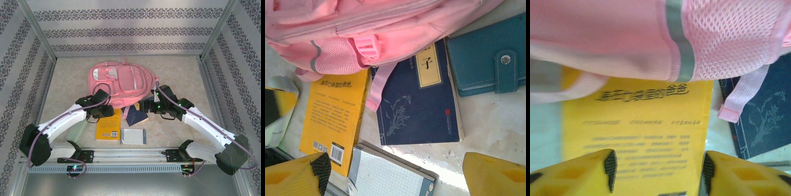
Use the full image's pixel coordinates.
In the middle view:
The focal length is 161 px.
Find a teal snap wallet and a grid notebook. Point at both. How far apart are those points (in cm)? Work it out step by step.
Teal snap wallet: at (487, 65), depth ≈ 18.9 cm
Grid notebook: at (387, 175), depth ≈ 25.7 cm
Offset across the image ≈ 20.4 cm
Depth offset = 25.7 − 18.9 = 6.8 cm
Total distance = √(offset across the image² + depth offset²) = √(20.4² + 6.8²) = 21.5 cm
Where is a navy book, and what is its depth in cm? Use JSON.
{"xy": [418, 106], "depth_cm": 22.8}
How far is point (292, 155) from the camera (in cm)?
40.1
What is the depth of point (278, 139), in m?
0.415
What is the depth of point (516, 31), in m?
0.176
